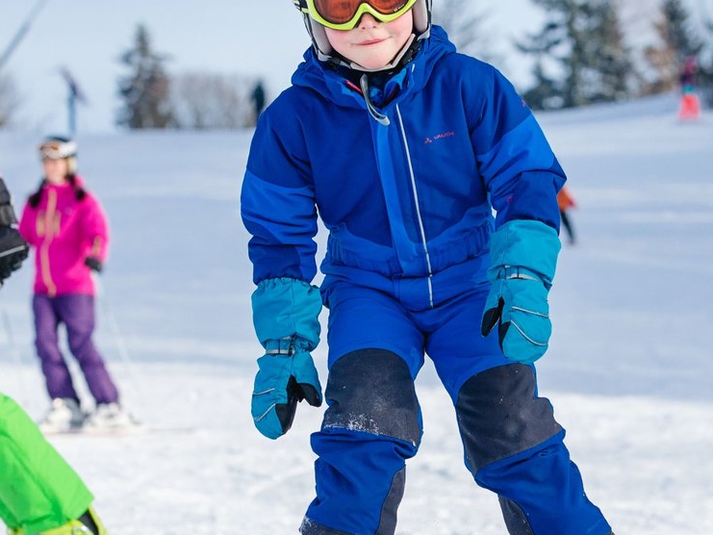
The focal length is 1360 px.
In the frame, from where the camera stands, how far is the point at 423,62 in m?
3.07

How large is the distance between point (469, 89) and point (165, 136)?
2920 cm

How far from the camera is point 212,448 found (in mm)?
7571

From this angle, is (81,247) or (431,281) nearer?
(431,281)

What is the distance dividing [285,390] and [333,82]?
70 centimetres

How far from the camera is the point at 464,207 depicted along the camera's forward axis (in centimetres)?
312

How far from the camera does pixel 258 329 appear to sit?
10.2ft

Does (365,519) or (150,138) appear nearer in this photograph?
(365,519)

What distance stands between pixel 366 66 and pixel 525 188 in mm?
454

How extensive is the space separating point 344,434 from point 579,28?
65.4 meters

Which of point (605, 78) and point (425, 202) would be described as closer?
point (425, 202)

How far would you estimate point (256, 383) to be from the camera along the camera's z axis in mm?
3001

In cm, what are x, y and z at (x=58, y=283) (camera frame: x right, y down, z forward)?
(-186, 10, 865)

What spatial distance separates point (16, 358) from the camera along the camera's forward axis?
10.9 m

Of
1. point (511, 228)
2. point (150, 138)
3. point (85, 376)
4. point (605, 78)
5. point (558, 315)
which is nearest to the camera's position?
point (511, 228)

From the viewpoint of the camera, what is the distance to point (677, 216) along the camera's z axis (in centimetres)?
1749

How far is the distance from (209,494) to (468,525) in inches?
54.9

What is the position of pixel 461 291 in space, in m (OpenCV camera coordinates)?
(0.24, 0.05, 3.09)

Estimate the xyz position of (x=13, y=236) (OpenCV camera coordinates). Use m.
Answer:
(-0.98, -0.09, 3.98)

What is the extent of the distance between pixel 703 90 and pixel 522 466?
139ft

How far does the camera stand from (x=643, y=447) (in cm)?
768

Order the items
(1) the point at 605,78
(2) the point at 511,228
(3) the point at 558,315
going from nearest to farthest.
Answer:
(2) the point at 511,228, (3) the point at 558,315, (1) the point at 605,78

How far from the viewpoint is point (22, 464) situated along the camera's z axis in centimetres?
413
